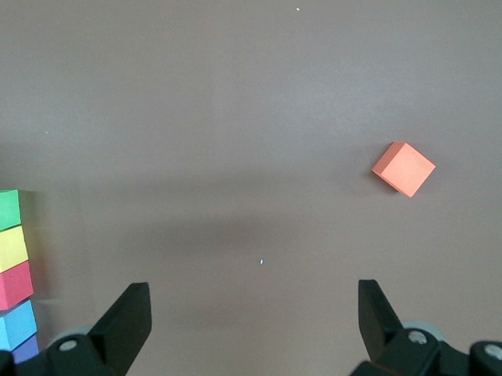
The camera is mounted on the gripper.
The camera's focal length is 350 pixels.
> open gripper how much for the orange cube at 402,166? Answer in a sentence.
The orange cube at 402,166 measures 7.2 cm across.
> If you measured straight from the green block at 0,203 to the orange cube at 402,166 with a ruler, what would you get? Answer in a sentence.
In the real scene, the green block at 0,203 and the orange cube at 402,166 are separated by 64.6 cm, point to point.
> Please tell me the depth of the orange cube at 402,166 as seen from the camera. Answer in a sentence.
In camera coordinates, the orange cube at 402,166 has a depth of 53.1 cm.
